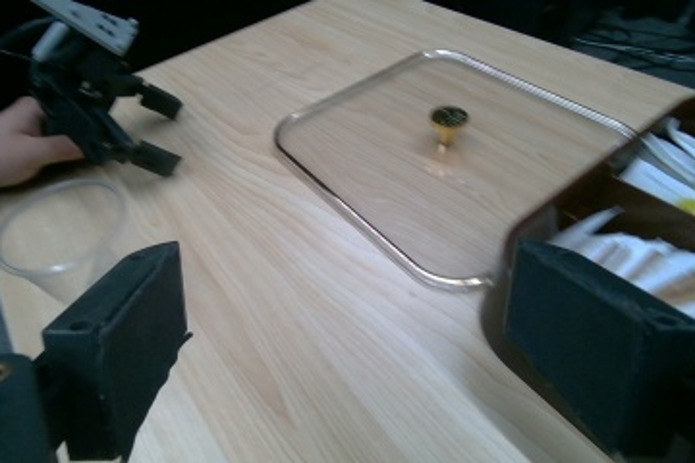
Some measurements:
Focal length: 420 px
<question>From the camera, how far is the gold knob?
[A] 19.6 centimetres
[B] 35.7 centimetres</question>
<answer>[B]</answer>
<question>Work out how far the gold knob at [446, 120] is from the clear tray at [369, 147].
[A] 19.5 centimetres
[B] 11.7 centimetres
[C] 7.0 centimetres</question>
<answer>[C]</answer>
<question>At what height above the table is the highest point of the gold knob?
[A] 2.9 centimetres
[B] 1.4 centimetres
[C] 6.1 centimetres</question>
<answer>[A]</answer>
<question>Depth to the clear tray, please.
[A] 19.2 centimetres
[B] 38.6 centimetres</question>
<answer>[B]</answer>
